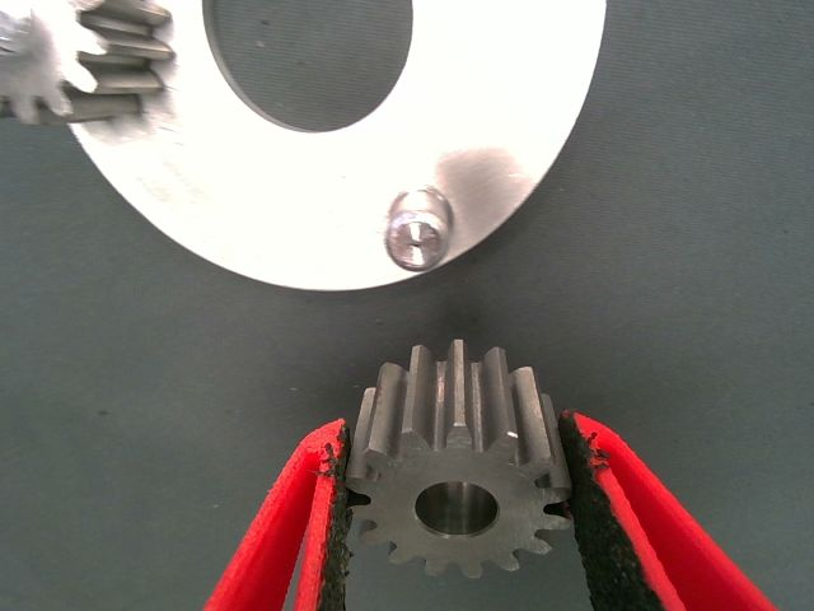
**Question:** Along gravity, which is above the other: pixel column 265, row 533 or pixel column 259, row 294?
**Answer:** pixel column 265, row 533

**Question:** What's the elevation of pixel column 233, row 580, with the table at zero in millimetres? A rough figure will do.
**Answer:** 89

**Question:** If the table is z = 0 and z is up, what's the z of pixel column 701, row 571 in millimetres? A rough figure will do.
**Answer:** 84

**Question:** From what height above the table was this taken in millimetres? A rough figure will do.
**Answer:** 130

